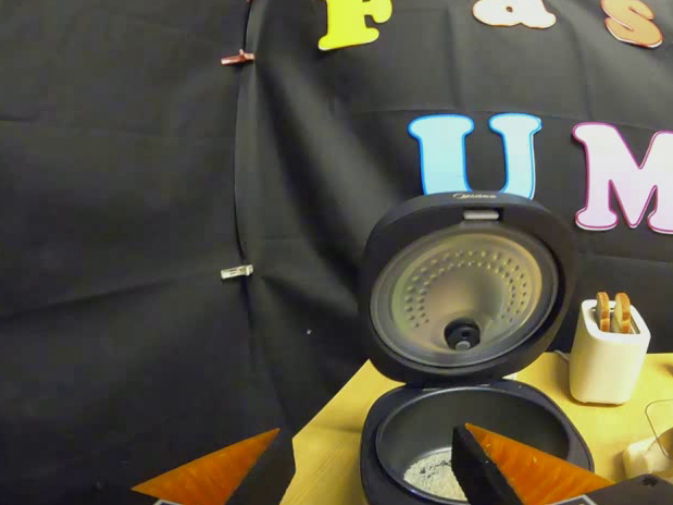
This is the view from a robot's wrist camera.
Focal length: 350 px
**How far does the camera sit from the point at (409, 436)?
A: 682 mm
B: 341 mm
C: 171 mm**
B

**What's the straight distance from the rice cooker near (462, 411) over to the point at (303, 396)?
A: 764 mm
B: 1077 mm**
A

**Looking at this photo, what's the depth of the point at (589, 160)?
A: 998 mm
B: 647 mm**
B

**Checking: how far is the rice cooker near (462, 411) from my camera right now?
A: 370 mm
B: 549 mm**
A

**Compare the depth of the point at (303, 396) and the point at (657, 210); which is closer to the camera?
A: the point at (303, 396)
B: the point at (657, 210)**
B

